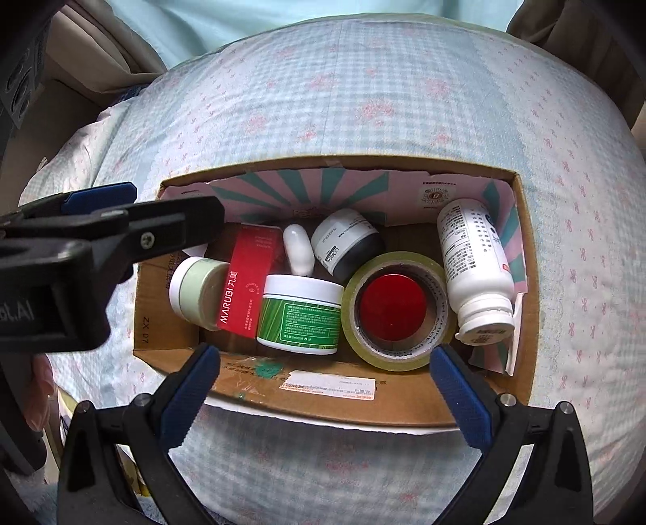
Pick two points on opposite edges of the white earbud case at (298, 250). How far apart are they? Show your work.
True size ≈ 2.3 cm
Endpoints: (285, 254), (311, 247)
Apparent size = √((311 - 285)² + (254 - 247)²) = 27 px
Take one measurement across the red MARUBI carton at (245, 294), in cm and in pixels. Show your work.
True size ≈ 10.2 cm
Endpoints: (235, 333), (264, 226)
Apparent size = √((264 - 235)² + (333 - 226)²) = 111 px
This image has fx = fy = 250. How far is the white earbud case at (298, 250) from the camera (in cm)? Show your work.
Distance = focal length × true size / apparent size = 250 × 2.3 / 27 = 21.3 cm
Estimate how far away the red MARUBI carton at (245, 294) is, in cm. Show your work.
Distance = focal length × true size / apparent size = 250 × 10.2 / 111 = 23.0 cm
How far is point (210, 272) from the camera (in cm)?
20.0
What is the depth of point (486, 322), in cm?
11.8
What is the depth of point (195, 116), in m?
0.350
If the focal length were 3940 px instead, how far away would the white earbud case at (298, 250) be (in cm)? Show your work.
Distance = focal length × true size / apparent size = 3940 × 2.3 / 27 = 335.6 cm
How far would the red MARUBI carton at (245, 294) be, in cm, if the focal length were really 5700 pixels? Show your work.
Distance = focal length × true size / apparent size = 5700 × 10.2 / 111 = 523.8 cm
